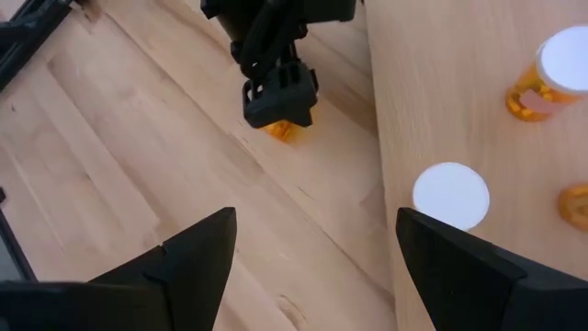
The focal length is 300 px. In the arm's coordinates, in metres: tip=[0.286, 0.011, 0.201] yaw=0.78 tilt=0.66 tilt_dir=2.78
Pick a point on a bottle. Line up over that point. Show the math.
Bottle: pixel (549, 87)
Spot straight below the gripper: (365, 230)
Gap right in the image ≈ 0.132 m
Gap up in the image ≈ 0.089 m
Image right, in the arm's axes = (cos(yaw), sin(yaw)) = (cos(0.78), sin(0.78)) = (0.711, 0.703)
Image up, in the arm's axes = (-sin(yaw), cos(yaw)) = (-0.703, 0.711)
Move = gap right · image right + gap up · image up = 0.132 · (0.711, 0.703) + 0.089 · (-0.703, 0.711) = (0.031, 0.156) m
New position = tip + move = (0.286, 0.011) + (0.031, 0.156) = (0.317, 0.167) m
Length of the move = √(0.031² + 0.156²) = 0.159 m
Lined up before moving (within 0.02 m)? 0.159 ≥ 0.02, so no
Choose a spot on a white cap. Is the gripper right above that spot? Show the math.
White cap: pixel (450, 192)
Spot straight below the gripper: (365, 230)
Gap right in the image ≈ 0.063 m
Gap up in the image ≈ 0.021 m
Image right, in the arm's axes = (cos(yaw), sin(yaw)) = (cos(0.78), sin(0.78)) = (0.711, 0.703)
Image up, in the arm's axes = (-sin(yaw), cos(yaw)) = (-0.703, 0.711)
Move = gap right · image right + gap up · image up = 0.063 · (0.711, 0.703) + 0.021 · (-0.703, 0.711) = (0.030, 0.059) m
New position = tip + move = (0.286, 0.011) + (0.030, 0.059) = (0.316, 0.070) m
Length of the move = √(0.030² + 0.059²) = 0.066 m
Lined up (within 0.02 m)? 0.066 ≥ 0.02, so no
